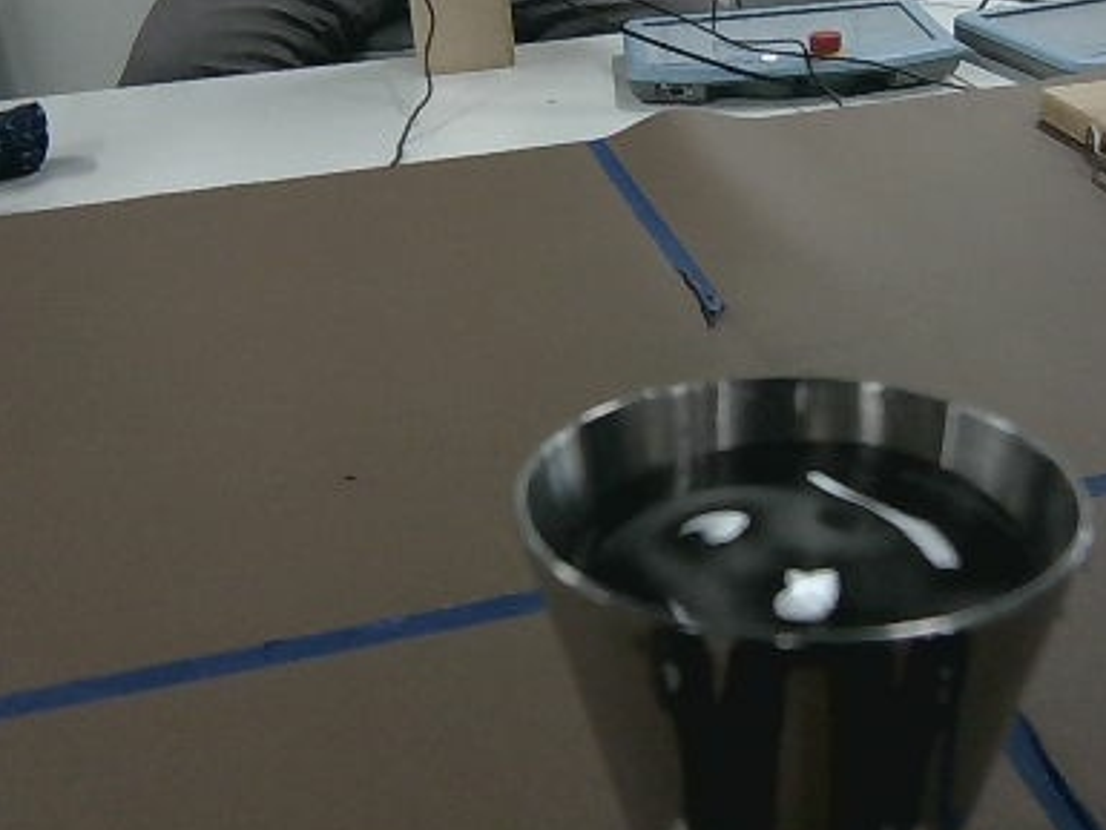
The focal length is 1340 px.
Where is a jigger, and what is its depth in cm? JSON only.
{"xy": [731, 659], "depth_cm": 16.2}
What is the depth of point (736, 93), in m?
1.168
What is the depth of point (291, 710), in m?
0.327
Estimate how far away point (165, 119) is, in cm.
122.7
